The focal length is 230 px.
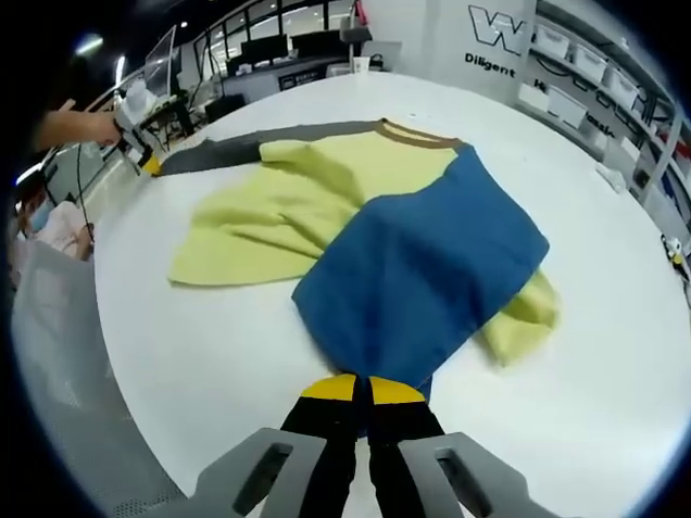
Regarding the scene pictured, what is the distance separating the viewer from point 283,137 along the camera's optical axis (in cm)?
32.0

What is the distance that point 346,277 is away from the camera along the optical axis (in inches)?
5.86

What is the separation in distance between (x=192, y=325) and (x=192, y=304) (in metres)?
0.019

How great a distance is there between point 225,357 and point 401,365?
117 mm

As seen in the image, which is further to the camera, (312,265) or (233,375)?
(312,265)

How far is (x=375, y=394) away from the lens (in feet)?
0.276

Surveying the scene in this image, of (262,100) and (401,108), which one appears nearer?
(401,108)

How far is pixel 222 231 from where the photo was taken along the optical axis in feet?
0.655

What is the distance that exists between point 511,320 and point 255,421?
18.2cm

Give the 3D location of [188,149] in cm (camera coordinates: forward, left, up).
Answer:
(37.2, 34.3, 24.1)

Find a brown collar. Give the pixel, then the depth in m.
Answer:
(417, 134), 0.307 m

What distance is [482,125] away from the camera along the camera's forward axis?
1.221 feet

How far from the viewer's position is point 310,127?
33.7 centimetres

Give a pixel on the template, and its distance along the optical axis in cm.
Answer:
[423,260], 14.2 cm

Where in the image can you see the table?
(607,358)

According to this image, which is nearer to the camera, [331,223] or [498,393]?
[498,393]

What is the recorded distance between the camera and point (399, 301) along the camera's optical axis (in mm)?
134

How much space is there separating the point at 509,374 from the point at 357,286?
0.124 m

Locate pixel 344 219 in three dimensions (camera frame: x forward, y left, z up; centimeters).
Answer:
(17.9, 0.1, 3.1)

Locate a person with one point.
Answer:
(48,227)

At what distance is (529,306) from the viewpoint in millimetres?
115
